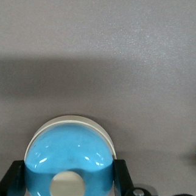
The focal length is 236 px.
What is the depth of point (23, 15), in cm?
16.1
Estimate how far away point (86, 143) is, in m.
0.138
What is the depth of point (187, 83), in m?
0.163
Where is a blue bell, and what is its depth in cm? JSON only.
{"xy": [69, 178], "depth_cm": 12.8}
